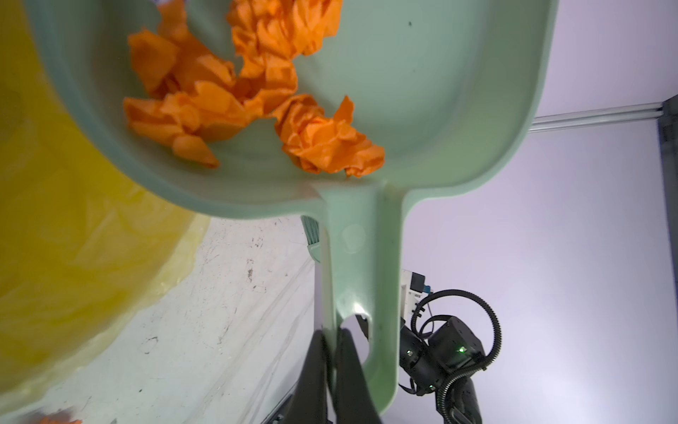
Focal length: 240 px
> How far would I have to move to get from point x=352, y=43 to point x=232, y=291 in a straight line? [millimeters] Answer in JSON.
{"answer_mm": 486}
> whats closer to the camera point x=407, y=66 or point x=232, y=291
Answer in JSON.
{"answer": "point x=407, y=66"}
> Depth reading at point x=352, y=43? [millimeters] Answer in JSON.
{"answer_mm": 97}
> How far away does point x=571, y=358 sit from the point where this was shot? [millimeters] Answer in JSON.
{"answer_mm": 643}
